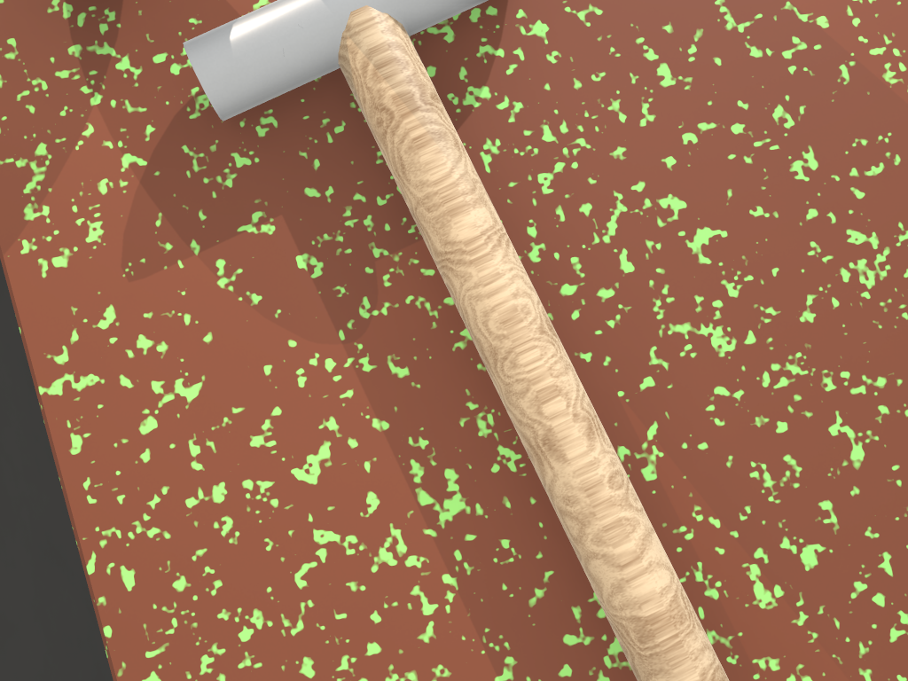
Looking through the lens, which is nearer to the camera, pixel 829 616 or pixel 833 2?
pixel 829 616

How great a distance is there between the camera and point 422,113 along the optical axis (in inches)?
11.17

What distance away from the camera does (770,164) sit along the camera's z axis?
0.307 metres

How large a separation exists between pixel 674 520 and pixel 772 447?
0.132ft

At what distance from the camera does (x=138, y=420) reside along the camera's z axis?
0.297 m

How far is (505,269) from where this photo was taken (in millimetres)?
278

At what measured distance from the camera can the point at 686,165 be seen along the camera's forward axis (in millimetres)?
307

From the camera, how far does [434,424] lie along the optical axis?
0.297m

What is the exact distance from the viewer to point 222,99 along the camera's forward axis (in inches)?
11.40

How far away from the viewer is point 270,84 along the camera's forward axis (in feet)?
0.958

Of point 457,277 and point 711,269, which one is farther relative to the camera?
point 711,269

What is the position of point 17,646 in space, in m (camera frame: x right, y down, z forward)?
(-0.410, 0.288, 0.855)

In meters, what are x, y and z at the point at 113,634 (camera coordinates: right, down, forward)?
(-0.108, 0.093, 0.289)

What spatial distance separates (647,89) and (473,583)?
0.175 m

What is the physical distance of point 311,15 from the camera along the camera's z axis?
0.286m

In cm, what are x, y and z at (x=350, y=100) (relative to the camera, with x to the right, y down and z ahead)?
(-3.5, -8.2, 31.0)

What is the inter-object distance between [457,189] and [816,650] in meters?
0.184

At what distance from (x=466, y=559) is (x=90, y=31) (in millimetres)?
220

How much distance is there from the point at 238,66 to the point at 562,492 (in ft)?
0.544

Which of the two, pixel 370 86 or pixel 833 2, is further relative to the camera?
pixel 833 2

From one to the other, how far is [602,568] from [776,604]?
6.4 cm
